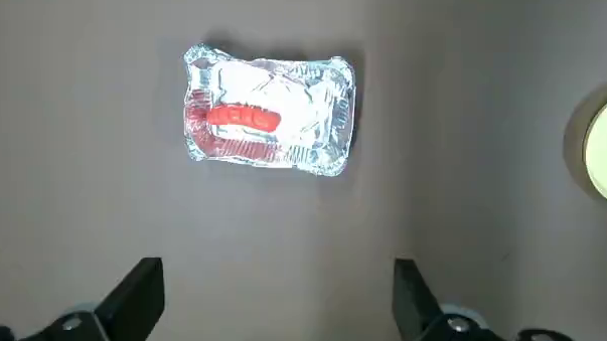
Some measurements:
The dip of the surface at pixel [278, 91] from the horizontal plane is 10°.
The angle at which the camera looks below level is 73°.
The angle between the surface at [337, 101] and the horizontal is 36°.
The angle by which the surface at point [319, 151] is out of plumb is 62°.
